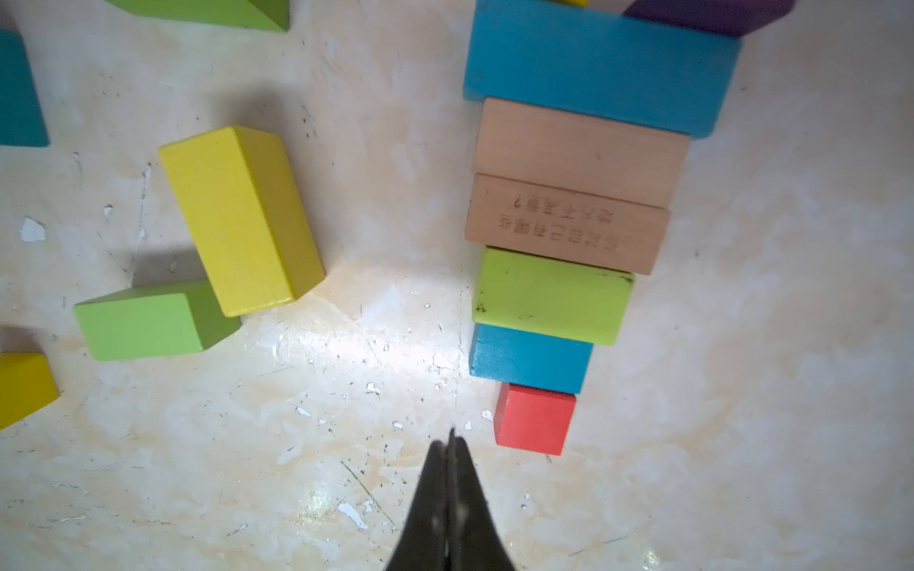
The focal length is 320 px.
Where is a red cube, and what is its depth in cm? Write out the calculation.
Position in the image: (534, 419)
Endpoints: (527, 450), (539, 389)
Size in the image = √((539 − 527)² + (450 − 389)²) = 62 px
Physical size ≈ 2.9 cm
Distance from the camera = focal length × physical size ÷ size in the image = 320 × 2.9 ÷ 62 = 15.0 cm
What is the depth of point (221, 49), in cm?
12.7
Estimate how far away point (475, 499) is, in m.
0.070
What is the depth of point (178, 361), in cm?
16.3
